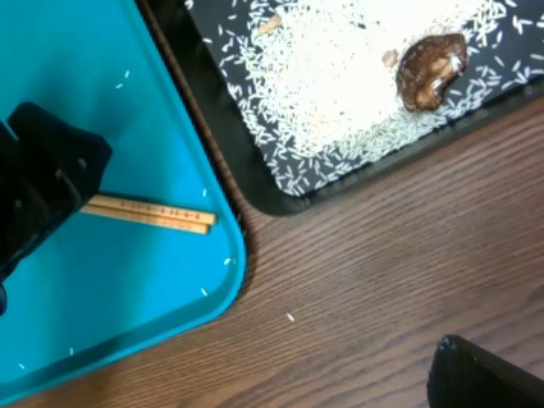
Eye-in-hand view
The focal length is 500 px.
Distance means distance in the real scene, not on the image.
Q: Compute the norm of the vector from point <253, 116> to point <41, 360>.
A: About 10.3 in
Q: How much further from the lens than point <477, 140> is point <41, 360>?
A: About 3.8 in
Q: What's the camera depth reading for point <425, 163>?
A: About 11.6 in
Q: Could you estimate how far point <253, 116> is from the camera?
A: About 12.6 in
